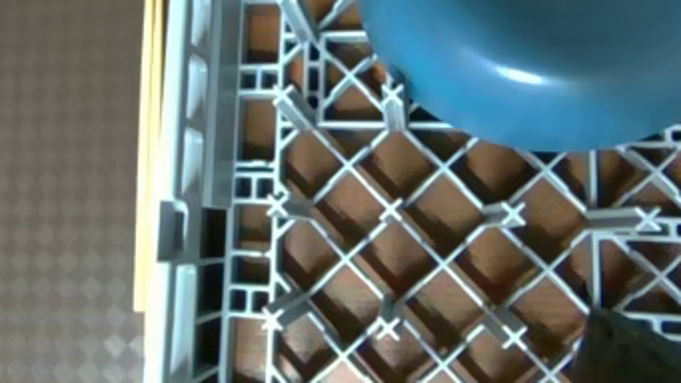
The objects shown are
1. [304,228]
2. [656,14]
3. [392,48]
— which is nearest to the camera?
[656,14]

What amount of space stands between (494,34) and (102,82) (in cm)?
26.3

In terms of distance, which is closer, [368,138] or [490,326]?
[490,326]

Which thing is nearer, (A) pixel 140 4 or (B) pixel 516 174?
(B) pixel 516 174

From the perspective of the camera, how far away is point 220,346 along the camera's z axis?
15.13 inches

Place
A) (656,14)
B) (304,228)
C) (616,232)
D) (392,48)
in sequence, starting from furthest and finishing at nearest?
(304,228), (616,232), (392,48), (656,14)

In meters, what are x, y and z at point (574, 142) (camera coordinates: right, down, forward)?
(0.105, -0.023, 0.312)

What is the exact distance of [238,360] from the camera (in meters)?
0.393

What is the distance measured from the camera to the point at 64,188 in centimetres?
41.7

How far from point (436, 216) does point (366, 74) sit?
92 mm

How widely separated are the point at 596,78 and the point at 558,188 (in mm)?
100

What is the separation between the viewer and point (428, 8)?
0.292 meters

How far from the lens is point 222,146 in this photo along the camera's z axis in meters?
0.377

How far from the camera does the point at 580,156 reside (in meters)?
0.374

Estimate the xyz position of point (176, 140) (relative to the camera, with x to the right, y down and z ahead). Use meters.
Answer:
(-0.081, -0.025, 0.313)

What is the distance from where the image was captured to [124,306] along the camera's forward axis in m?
0.407

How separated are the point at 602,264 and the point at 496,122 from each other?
11.3cm

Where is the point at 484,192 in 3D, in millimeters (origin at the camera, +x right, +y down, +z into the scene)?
(80, 0, 385)

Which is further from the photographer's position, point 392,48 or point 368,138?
point 368,138

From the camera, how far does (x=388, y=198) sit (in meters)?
0.382

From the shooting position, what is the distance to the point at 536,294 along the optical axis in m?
0.375

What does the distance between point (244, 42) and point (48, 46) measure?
0.479ft

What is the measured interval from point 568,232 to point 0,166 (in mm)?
363
